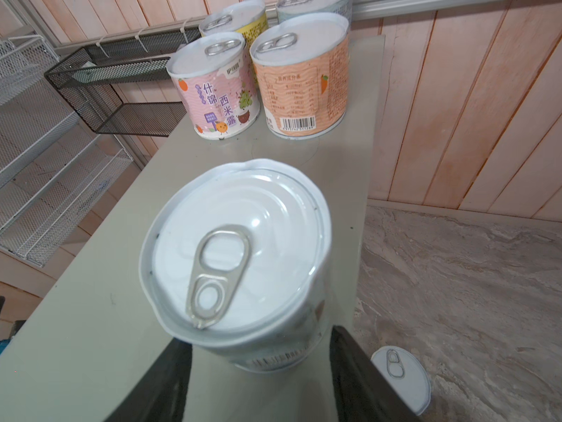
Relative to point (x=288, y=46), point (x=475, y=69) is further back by 8 in.
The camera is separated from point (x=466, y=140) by 18 in.
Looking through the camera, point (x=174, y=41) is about 16 in away.
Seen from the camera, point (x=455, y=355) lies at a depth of 16 in.
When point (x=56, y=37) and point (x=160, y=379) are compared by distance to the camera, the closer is point (x=160, y=379).
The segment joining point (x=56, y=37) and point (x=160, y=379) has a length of 31 in.
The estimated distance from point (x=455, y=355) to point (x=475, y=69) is 16 in.
